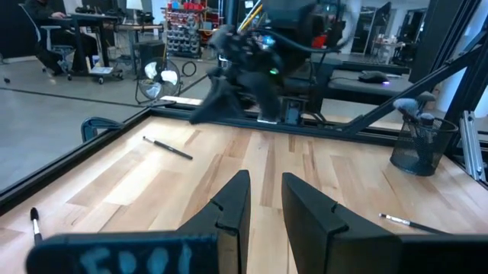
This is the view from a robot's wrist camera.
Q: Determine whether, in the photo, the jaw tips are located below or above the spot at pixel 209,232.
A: Above.
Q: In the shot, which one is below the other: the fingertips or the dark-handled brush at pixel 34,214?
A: The dark-handled brush at pixel 34,214.
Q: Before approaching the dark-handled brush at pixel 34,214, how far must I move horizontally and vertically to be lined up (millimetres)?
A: Left: 280 millimetres; down: 141 millimetres.
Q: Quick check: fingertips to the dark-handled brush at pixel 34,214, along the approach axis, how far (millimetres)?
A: About 162 millimetres.
